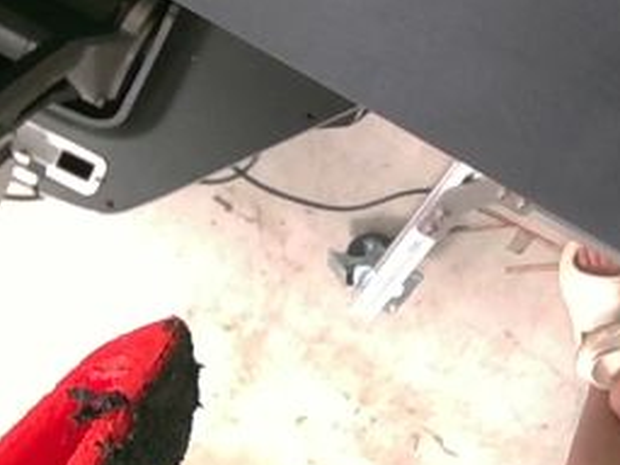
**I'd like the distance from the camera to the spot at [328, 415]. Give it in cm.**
176.5

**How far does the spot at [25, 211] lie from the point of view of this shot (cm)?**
157.8

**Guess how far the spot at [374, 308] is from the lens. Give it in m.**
1.432

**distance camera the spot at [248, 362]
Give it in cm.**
171.5

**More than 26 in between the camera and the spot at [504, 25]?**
no

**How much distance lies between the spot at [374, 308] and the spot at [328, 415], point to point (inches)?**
15.8

